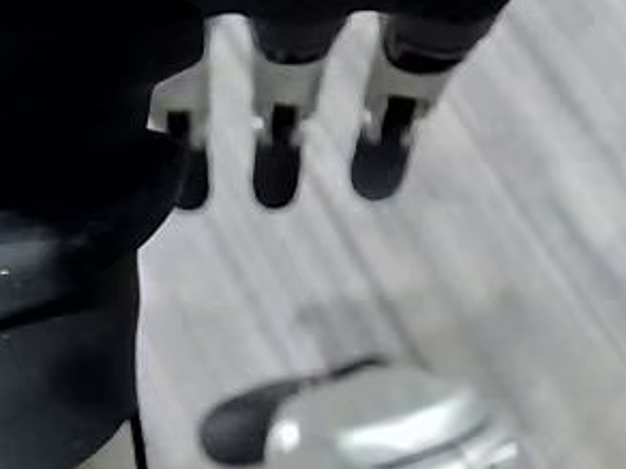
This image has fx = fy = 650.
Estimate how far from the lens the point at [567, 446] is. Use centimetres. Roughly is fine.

59 centimetres

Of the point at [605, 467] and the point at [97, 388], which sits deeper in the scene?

the point at [605, 467]

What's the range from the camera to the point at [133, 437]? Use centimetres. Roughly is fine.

7 centimetres

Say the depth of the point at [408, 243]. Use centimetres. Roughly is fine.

62 centimetres

